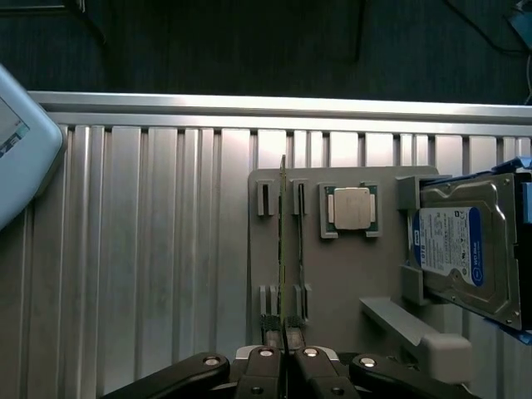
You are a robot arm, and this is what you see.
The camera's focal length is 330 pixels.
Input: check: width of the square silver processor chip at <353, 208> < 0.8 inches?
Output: no
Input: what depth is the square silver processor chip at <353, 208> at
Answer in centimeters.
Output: about 33.9 centimeters
